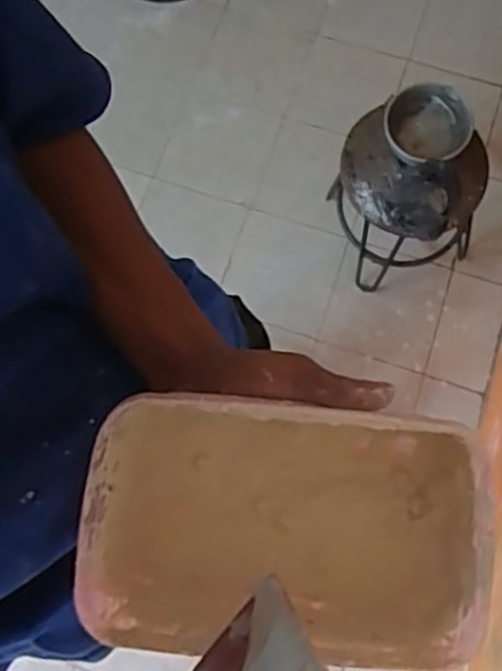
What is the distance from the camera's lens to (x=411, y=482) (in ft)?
1.272

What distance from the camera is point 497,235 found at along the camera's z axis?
6.077 feet

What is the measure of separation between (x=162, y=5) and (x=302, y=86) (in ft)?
1.784

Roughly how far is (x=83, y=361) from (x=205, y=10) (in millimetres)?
1889

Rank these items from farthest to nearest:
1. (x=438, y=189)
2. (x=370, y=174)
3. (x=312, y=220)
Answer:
(x=312, y=220)
(x=370, y=174)
(x=438, y=189)

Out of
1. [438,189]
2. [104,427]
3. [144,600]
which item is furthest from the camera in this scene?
[438,189]

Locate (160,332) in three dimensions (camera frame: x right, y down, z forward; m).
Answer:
(-0.053, -0.004, 0.418)

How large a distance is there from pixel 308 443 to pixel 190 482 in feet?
0.223

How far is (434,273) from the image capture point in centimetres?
184.0

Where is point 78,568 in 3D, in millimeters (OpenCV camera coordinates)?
(-75, 101, 336)

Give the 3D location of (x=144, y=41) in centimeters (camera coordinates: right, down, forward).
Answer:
(-33.6, -91.4, 203.9)

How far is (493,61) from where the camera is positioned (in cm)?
186.6

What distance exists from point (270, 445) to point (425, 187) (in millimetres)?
1014

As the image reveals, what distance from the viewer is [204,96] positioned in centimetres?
198.4

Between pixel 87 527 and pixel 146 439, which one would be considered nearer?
pixel 87 527

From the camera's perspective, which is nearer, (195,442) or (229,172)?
(195,442)

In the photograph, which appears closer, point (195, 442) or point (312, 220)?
point (195, 442)

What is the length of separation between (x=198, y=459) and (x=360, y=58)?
1801mm

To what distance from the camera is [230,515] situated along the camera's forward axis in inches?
15.52

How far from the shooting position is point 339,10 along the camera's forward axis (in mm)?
1932

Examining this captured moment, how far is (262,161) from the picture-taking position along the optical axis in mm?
1943

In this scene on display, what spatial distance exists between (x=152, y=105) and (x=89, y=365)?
1751 mm

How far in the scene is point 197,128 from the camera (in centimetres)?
198.8
